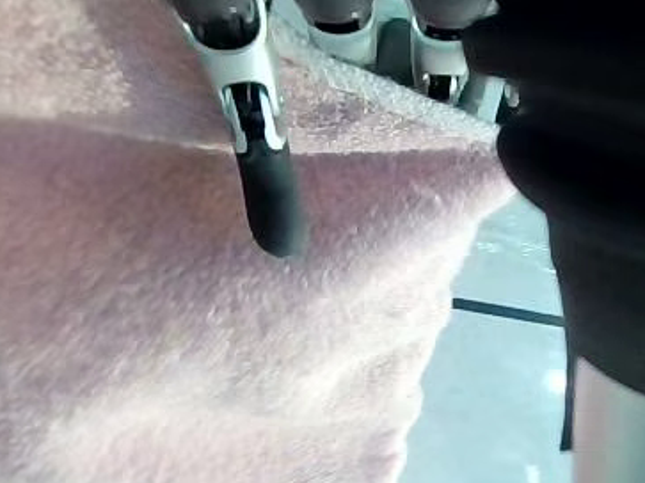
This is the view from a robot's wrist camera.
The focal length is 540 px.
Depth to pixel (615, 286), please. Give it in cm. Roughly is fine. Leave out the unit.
6
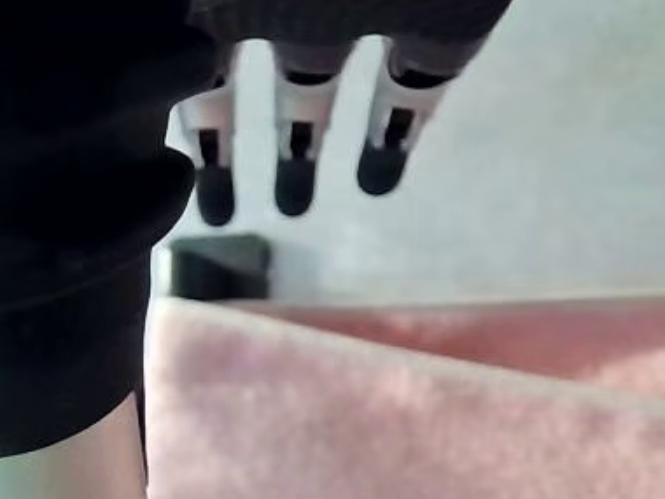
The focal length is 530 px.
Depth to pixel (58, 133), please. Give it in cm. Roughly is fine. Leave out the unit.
5
